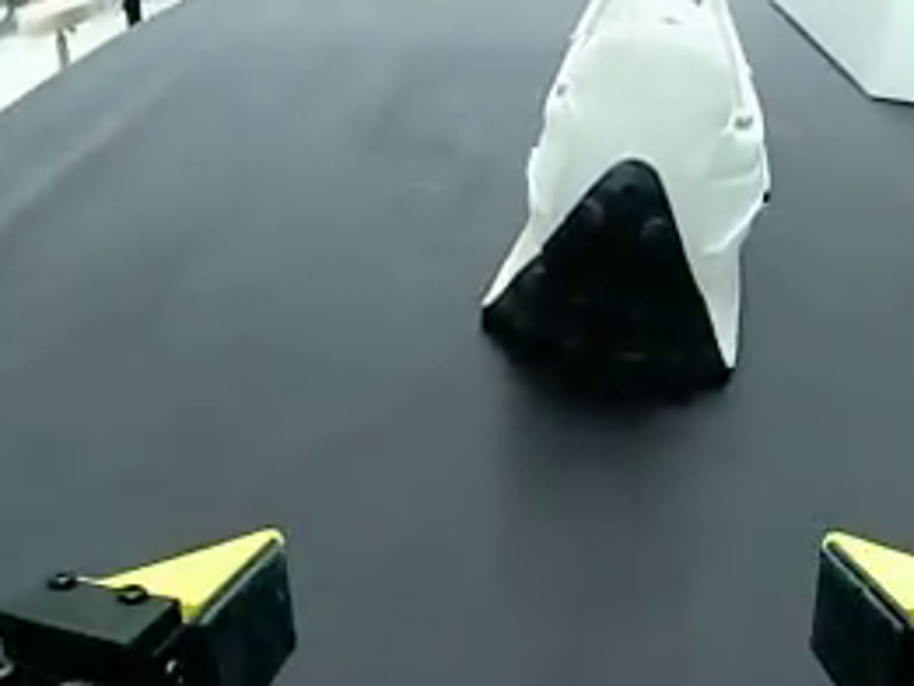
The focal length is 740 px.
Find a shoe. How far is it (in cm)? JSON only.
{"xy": [635, 180], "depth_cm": 21.0}
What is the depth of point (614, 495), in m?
0.21
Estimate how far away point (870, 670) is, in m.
0.09
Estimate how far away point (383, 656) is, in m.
0.16
